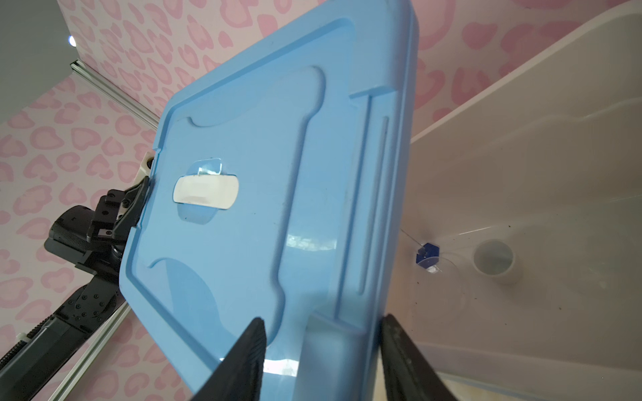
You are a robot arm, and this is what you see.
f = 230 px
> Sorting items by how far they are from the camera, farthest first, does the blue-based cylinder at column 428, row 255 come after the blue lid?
no
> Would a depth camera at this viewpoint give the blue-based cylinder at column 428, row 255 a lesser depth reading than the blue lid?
no
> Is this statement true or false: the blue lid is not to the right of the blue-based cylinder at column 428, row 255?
true
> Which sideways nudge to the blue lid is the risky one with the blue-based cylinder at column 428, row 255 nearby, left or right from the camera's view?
right
